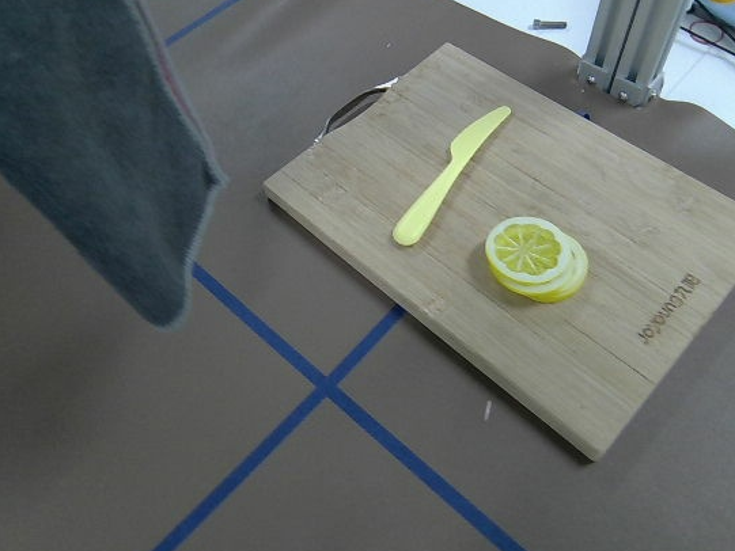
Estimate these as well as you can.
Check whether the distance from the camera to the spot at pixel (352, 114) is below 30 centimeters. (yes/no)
No.
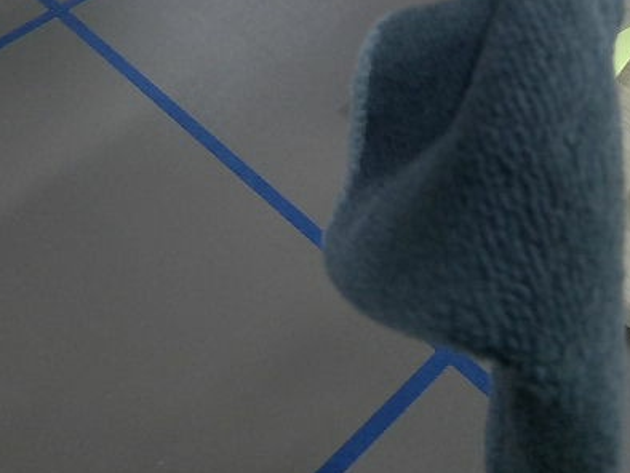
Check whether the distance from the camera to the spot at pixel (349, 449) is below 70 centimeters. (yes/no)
Yes.
